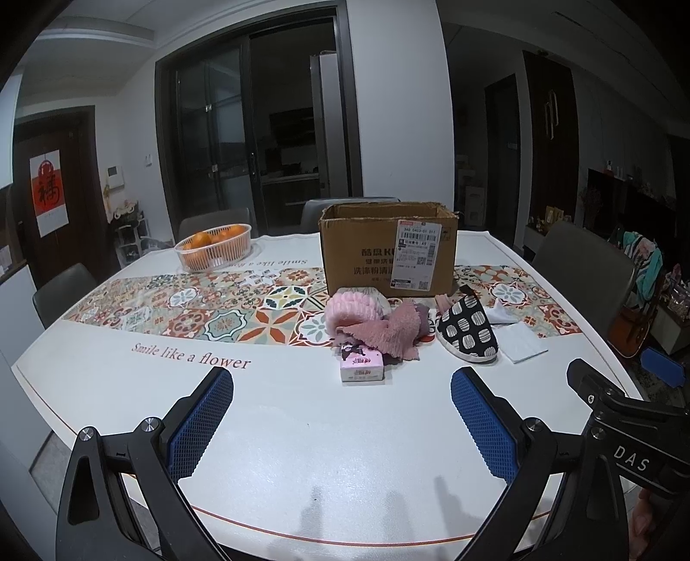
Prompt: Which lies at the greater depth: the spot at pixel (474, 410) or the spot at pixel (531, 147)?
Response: the spot at pixel (531, 147)

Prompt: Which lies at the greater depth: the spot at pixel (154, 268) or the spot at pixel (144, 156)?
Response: the spot at pixel (144, 156)

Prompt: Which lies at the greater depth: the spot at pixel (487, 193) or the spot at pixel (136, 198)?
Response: the spot at pixel (487, 193)

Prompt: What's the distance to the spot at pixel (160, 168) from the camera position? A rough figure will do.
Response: 1.6 m

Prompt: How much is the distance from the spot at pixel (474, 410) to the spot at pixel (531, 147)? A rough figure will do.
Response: 2.9 m

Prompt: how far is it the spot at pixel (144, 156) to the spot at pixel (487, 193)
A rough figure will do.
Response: 4.0 m

